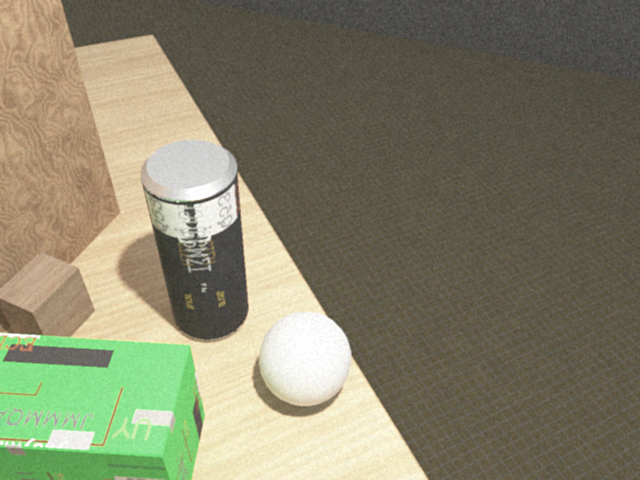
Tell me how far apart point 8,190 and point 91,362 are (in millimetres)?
142

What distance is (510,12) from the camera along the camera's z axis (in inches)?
99.95

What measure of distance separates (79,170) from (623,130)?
7.640 feet

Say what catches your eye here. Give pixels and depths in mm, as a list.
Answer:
- can [198,235]: 321 mm
- ball [305,358]: 327 mm

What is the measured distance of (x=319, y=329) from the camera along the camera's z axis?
33.7 centimetres

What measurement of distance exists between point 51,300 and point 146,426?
0.139 m

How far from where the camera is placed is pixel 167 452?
0.882 feet

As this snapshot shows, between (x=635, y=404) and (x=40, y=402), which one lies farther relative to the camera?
(x=635, y=404)

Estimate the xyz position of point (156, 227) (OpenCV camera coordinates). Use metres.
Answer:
(-0.093, -0.007, 0.327)

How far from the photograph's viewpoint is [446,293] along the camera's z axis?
5.364 feet

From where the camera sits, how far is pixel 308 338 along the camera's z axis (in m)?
0.331

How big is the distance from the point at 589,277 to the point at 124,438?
1685 millimetres

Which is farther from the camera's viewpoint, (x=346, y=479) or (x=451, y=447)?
(x=451, y=447)

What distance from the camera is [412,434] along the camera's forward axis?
132.8 centimetres

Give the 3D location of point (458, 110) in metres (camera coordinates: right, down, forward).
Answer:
(0.561, -0.524, 2.327)

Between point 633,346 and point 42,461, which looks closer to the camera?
point 42,461

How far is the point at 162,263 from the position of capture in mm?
353

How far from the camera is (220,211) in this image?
0.318 m
